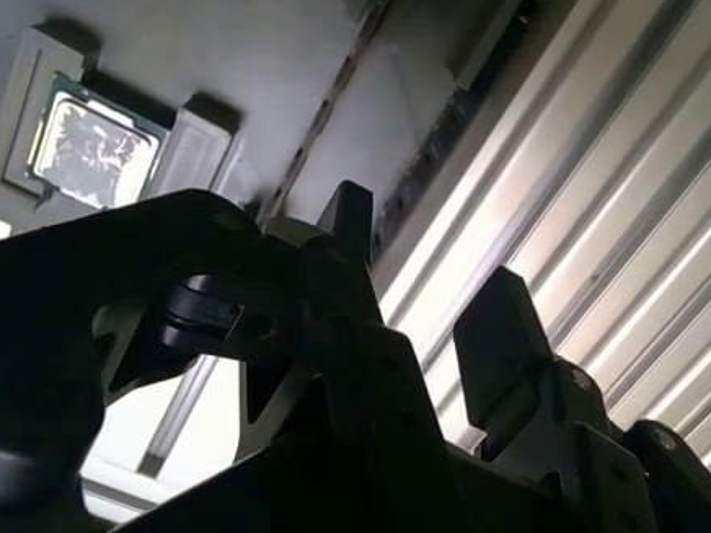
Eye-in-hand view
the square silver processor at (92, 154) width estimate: 3 cm.
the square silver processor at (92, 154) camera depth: 20 cm.
